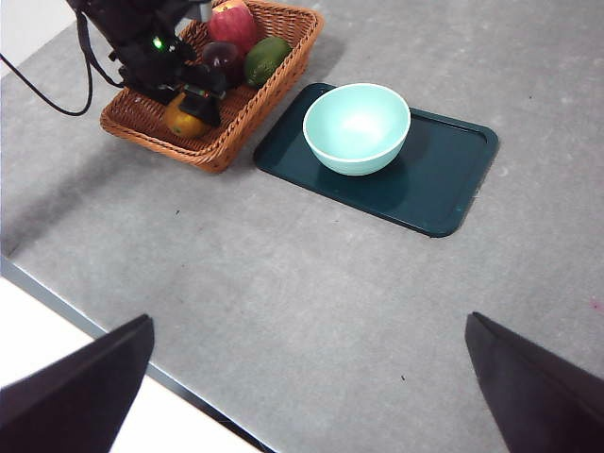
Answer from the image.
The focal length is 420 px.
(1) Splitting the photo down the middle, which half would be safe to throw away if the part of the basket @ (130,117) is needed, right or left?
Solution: right
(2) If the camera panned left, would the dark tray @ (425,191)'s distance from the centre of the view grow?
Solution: yes
